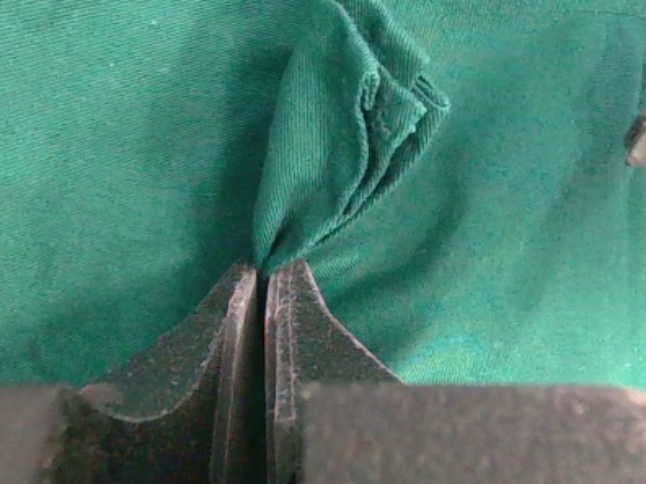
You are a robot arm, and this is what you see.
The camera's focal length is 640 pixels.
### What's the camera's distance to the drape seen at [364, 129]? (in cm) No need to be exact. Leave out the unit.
13

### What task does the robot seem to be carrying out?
Grasping or lifting cloth

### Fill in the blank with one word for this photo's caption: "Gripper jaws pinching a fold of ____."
Fabric

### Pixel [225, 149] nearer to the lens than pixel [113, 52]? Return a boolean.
False

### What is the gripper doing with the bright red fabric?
The fabric is green, not red, and the gripper is pinching a fold of it.

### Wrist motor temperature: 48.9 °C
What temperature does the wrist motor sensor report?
48.9 °C

